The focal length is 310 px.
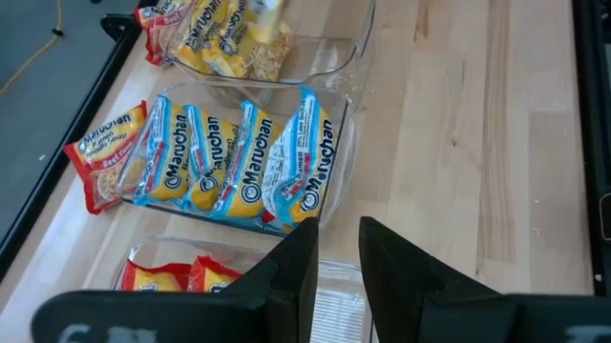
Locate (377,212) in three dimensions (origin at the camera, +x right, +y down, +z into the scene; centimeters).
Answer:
(7.9, 4.4, 35.4)

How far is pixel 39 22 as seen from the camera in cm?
254.1

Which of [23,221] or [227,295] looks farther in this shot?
[23,221]

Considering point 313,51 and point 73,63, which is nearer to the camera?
point 313,51

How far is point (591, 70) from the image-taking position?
357mm

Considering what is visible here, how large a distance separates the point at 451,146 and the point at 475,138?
0.03m

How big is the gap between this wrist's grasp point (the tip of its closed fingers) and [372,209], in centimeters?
25.6

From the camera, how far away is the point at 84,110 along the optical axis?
0.54 m

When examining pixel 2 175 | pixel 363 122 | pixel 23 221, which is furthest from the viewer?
pixel 2 175

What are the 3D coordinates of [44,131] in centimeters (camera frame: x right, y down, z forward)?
(-170.0, -27.4, 196.7)

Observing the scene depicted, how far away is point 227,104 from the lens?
0.45 metres

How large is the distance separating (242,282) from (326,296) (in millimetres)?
292

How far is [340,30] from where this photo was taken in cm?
48.3

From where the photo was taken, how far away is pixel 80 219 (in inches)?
18.17

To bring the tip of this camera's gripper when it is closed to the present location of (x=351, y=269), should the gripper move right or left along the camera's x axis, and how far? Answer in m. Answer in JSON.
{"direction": "right", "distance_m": 0.037}

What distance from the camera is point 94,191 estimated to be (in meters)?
0.44

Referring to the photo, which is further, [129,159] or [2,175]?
[2,175]

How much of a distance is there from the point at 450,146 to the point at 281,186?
0.21m

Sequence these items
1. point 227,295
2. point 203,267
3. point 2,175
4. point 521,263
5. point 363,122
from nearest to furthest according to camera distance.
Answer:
point 227,295 → point 203,267 → point 521,263 → point 363,122 → point 2,175

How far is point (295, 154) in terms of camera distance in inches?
11.73

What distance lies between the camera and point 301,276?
6.4 cm

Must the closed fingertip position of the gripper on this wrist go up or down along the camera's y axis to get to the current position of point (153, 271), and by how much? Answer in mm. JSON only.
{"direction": "down", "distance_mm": 74}

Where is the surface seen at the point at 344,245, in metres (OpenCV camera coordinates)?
(0.040, 0.080, 0.348)

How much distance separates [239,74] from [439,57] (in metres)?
0.27

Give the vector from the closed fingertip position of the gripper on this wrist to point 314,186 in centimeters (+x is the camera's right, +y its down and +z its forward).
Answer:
(-0.4, -0.8, 16.9)

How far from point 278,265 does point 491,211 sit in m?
0.33

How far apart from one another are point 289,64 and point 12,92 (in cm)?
278.5
